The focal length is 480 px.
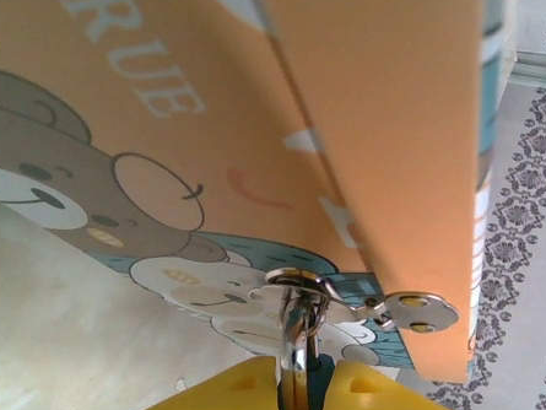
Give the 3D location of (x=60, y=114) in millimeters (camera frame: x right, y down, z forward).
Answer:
(-29, -12, 68)

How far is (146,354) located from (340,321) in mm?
105

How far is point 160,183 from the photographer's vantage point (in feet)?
0.256

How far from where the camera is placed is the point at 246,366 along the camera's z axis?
8.8cm

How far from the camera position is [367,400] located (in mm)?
74

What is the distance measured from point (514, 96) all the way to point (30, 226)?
0.794 meters

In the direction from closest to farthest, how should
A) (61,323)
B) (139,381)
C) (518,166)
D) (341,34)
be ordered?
1. (341,34)
2. (61,323)
3. (139,381)
4. (518,166)

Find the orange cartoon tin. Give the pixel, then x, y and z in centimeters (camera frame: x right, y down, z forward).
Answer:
(379, 61), at (1.1, -1.4, 4.7)

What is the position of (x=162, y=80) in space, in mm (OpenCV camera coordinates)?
(-13, -14, 56)

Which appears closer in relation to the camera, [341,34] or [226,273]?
[341,34]

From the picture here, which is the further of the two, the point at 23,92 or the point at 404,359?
the point at 404,359

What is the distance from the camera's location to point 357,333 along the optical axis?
0.113 metres

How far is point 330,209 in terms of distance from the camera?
0.070m

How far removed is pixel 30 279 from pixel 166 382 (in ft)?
0.287

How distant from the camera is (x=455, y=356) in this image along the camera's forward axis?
0.364ft

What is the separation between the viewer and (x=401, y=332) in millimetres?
103

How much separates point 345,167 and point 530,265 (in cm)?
71.0

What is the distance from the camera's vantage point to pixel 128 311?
0.171 m
